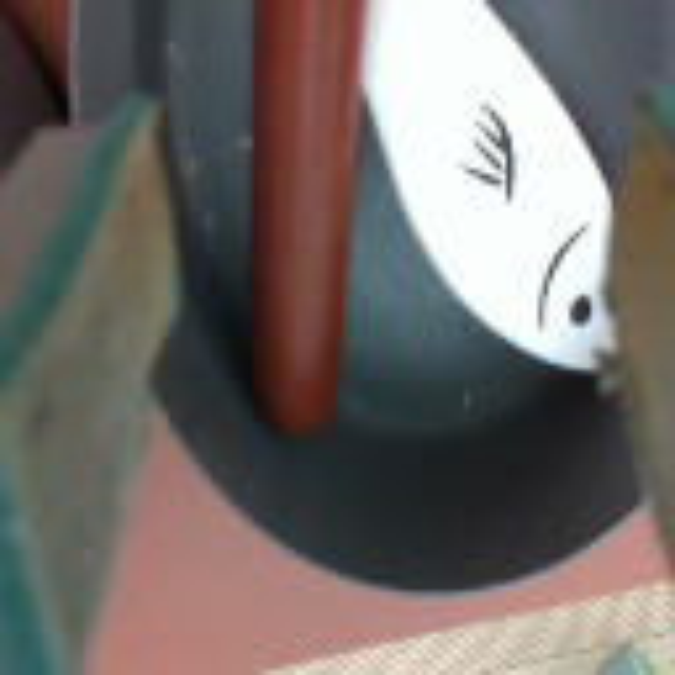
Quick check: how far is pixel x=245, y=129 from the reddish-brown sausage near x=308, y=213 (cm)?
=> 2.2
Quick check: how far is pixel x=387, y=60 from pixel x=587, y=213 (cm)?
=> 4.5
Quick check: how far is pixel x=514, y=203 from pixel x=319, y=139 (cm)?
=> 4.1
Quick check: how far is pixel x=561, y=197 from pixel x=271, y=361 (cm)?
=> 6.1
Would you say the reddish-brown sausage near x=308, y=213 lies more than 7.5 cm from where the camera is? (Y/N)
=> Y
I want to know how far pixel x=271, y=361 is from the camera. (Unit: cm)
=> 12.6
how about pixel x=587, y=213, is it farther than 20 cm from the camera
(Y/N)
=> N
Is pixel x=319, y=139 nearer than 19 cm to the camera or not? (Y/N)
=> Y
